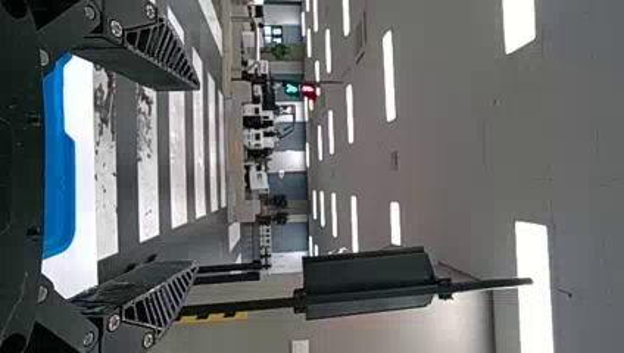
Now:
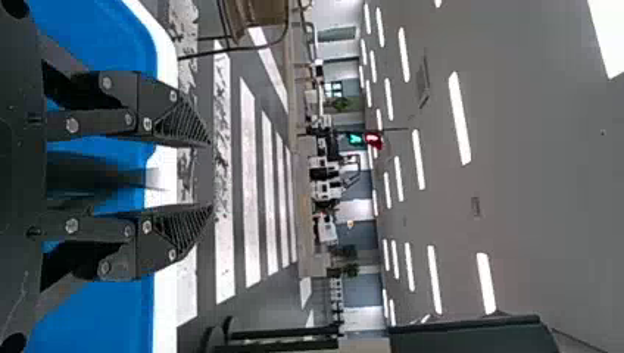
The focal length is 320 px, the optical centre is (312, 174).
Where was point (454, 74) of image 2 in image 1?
[388, 33]
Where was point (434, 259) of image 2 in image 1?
[356, 208]
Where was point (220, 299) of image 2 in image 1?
[143, 237]
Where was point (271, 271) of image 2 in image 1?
[199, 214]
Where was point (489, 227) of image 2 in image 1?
[403, 179]
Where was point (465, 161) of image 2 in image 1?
[390, 118]
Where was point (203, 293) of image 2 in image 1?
[125, 231]
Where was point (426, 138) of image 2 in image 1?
[358, 94]
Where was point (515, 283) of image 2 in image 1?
[418, 227]
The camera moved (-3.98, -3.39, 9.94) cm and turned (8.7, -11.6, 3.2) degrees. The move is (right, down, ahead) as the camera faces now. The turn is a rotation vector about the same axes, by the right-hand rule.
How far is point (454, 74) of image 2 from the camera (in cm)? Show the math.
Match in image 1: (388, 33)
Lens distortion: small
With the camera's turn undone = (388, 33) rotated by (-8.7, 11.6, -3.2) degrees = (447, 75)
Disparity in x = 447 - 454 = -7 px, too small to triangulate
Depth by eye ≈ 417.9 cm
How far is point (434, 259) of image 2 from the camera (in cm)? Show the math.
Match in image 1: (356, 208)
Lens distortion: small
With the camera's turn undone = (356, 208) rotated by (-8.7, 11.6, -3.2) degrees = (431, 257)
Disparity in x = 431 - 434 = -3 px, too small to triangulate
Depth by eye ≈ 580.2 cm
